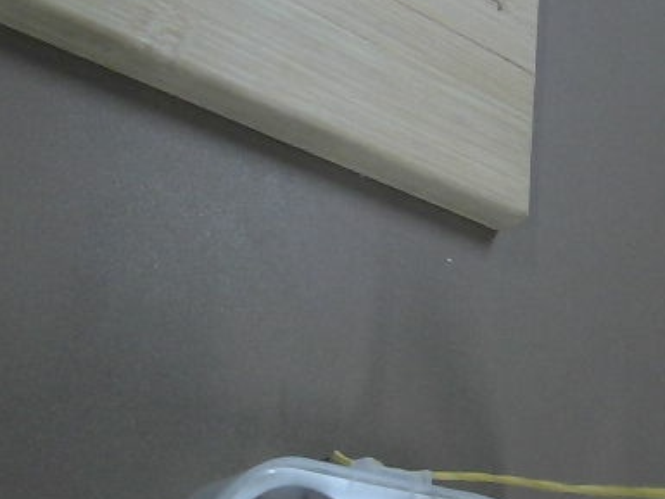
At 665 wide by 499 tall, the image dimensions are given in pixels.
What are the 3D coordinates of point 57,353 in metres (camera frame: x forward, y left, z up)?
(0.213, 0.072, -0.027)

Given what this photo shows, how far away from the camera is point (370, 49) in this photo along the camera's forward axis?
28.0cm

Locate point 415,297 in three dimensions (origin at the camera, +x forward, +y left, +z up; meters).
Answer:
(0.278, -0.029, -0.017)

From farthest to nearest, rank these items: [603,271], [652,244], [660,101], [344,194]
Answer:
[660,101] → [652,244] → [603,271] → [344,194]

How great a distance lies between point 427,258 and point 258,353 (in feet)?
0.253

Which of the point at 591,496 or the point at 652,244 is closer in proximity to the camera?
the point at 591,496

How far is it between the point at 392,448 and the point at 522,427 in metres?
0.057

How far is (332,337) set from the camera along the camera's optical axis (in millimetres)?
257

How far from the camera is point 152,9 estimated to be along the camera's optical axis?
240 mm

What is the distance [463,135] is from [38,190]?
147 millimetres

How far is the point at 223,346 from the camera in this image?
237mm

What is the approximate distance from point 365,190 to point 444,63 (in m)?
0.059

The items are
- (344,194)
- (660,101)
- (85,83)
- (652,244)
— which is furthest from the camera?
(660,101)

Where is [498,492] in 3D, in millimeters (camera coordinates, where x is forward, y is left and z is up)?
(272, -57, -83)

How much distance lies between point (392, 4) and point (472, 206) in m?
0.078

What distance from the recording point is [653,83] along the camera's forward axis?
0.394 metres

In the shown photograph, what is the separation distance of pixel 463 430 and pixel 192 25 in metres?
0.158

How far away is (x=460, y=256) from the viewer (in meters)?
0.295

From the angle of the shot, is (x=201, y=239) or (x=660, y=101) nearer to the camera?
(x=201, y=239)

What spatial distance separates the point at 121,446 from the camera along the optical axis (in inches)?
8.39

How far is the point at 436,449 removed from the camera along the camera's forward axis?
264 millimetres

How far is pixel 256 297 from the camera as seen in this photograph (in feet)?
0.811
